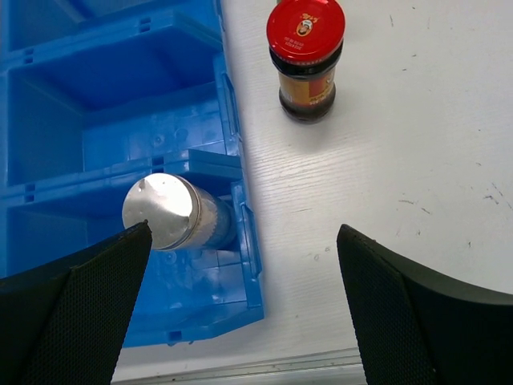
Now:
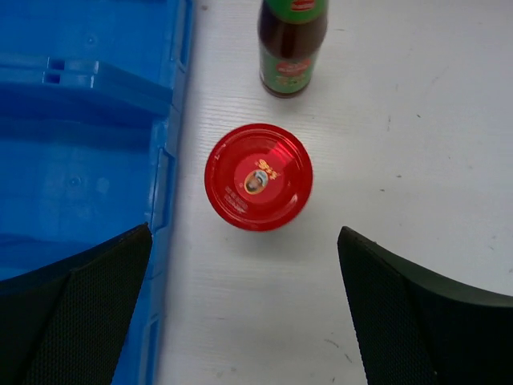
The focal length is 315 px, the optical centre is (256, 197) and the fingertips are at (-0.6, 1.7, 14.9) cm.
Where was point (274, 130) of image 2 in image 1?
out of view
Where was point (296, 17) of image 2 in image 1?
out of view
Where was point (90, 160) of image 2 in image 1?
[167, 119]
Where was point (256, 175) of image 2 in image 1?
[303, 24]
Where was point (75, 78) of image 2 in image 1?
[159, 23]
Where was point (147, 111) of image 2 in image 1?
[208, 46]
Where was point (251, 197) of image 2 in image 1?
[303, 38]
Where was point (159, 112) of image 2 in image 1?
[217, 48]
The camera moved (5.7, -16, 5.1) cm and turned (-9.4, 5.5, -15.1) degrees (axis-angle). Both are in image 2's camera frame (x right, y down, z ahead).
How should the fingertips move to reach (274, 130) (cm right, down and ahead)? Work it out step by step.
Match in image 1: out of view, so can't triangulate
Depth ≈ 18.9 cm
Right of the camera = (x - centre x) × depth / focal length = (274 - 256) × 18.9 / 315 = 1.1 cm
Down from the camera = (y - centre y) × depth / focal length = (130 - 197) × 18.9 / 315 = -4.0 cm
From the fingertips = (right, down, depth) - fingertips = (1.1, -4.0, 18.9) - (-0.6, 1.7, 14.9) = (1.7, -5.7, 4.0) cm
Is that point where the fingertips would close? no
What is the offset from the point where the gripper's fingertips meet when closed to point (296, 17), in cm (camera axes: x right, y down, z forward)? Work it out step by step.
Match in image 1: out of view, so can't triangulate
Depth ≈ 19.7 cm
Right of the camera = (x - centre x) × depth / focal length = (296 - 256) × 19.7 / 315 = 2.5 cm
Down from the camera = (y - centre y) × depth / focal length = (17 - 197) × 19.7 / 315 = -11.3 cm
From the fingertips = (right, down, depth) - fingertips = (2.5, -11.3, 19.7) - (-0.6, 1.7, 14.9) = (3.1, -13.0, 4.8) cm
Is that point where the fingertips would close? no
